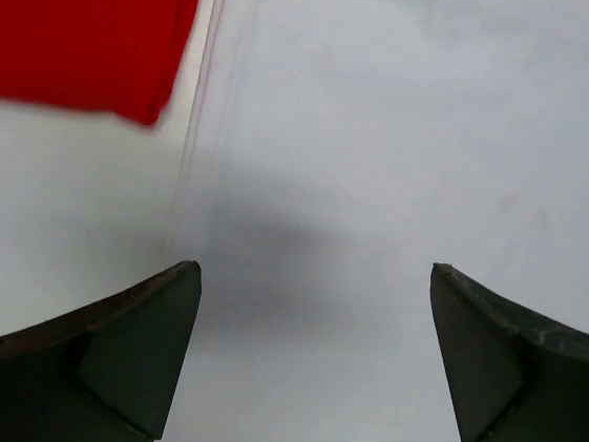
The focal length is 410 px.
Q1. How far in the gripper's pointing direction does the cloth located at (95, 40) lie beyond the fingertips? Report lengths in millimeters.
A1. 104 mm

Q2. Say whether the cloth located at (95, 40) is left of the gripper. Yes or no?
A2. yes

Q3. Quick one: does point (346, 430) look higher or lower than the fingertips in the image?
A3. lower

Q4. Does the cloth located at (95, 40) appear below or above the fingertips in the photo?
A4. above

